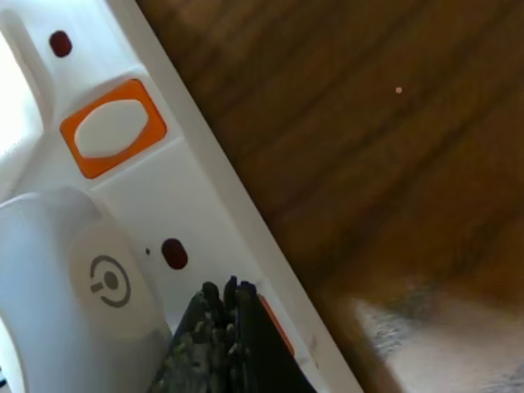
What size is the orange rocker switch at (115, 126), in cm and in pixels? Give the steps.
Real size ~ 2.2 cm
Edges: (72, 153), (153, 104)
Apparent size = sqrt((153 - 72)**2 + (153 - 104)**2) = 95 px
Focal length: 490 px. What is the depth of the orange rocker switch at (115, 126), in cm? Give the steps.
Depth = focal length * real size / apparent size = 490 * 2.2 / 95 = 11.3 cm
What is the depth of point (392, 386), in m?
0.112
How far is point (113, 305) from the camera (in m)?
0.081
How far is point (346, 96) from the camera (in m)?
0.113
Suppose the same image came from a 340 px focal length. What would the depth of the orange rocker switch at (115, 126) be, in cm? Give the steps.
Depth = focal length * real size / apparent size = 340 * 2.2 / 95 = 7.9 cm
